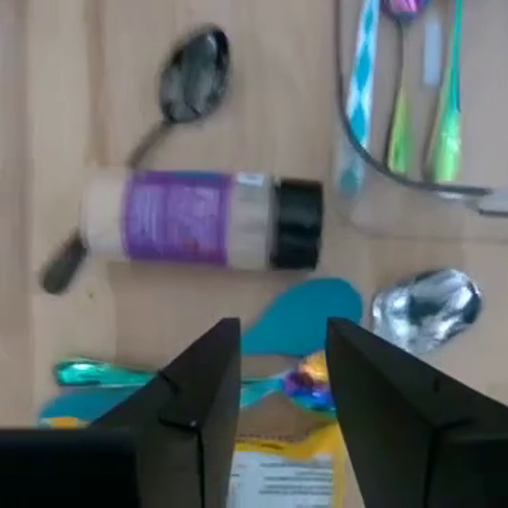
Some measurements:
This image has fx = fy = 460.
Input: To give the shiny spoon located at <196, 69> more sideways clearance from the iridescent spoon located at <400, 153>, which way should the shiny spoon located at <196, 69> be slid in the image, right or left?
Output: left
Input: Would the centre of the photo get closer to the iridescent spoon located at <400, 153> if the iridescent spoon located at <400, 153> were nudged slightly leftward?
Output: yes
